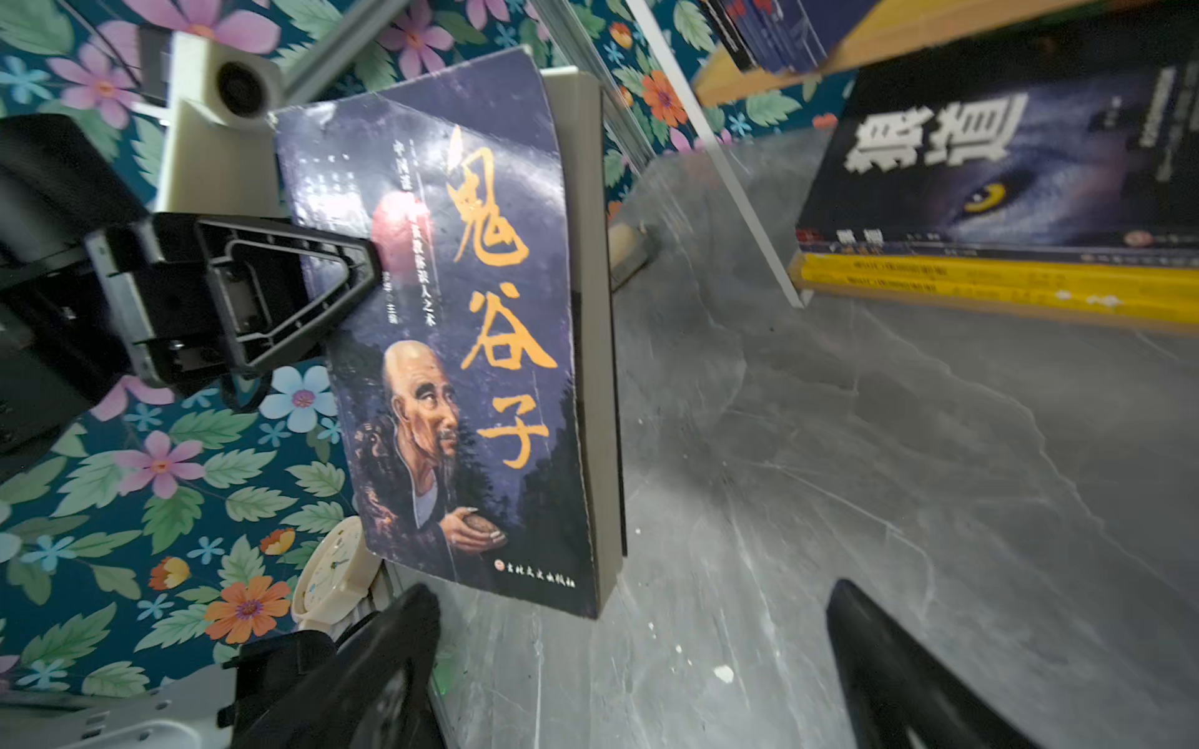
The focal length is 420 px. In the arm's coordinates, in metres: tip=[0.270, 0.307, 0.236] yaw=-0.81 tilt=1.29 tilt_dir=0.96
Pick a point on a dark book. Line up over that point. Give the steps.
Dark book: pixel (426, 165)
Spot straight below the gripper: (859, 711)
Gap right in the picture ≈ -0.042 m
Gap up in the picture ≈ 0.135 m
Picture right, in the arm's axes = (cos(yaw), sin(yaw)) = (cos(-0.81), sin(-0.81)) = (0.689, -0.724)
Picture up, in the arm's axes = (-sin(yaw), cos(yaw)) = (0.724, 0.689)
Move = gap right · picture right + gap up · picture up = -0.042 · (0.689, -0.724) + 0.135 · (0.724, 0.689) = (0.069, 0.123) m
New position = tip + move = (0.270, 0.307) + (0.069, 0.123) = (0.339, 0.430) m
Length of the move = √(0.069² + 0.123²) = 0.141 m
Lined up already (within 0.02 m)? 0.141 ≥ 0.02, so no
